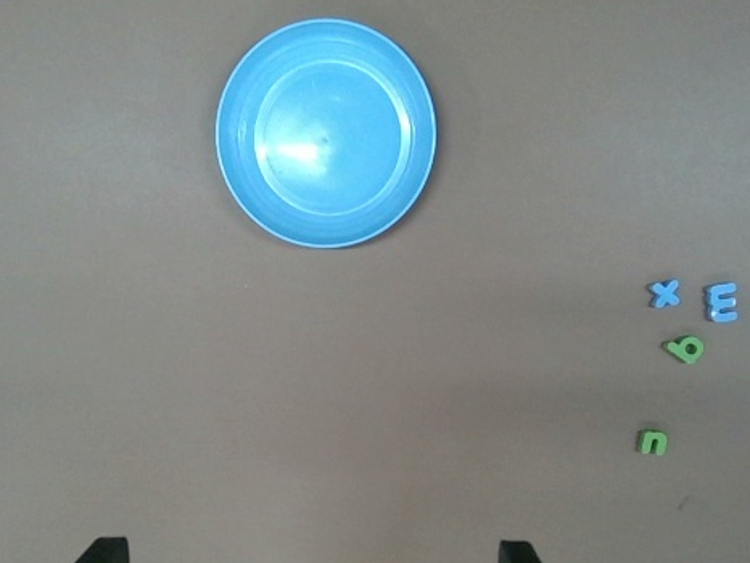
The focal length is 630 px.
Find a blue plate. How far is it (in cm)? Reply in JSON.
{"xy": [324, 124], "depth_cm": 57.7}
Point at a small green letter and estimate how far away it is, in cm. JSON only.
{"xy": [689, 348], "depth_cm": 60.6}
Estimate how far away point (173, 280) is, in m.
0.62
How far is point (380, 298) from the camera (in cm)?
61.1
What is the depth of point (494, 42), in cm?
56.2
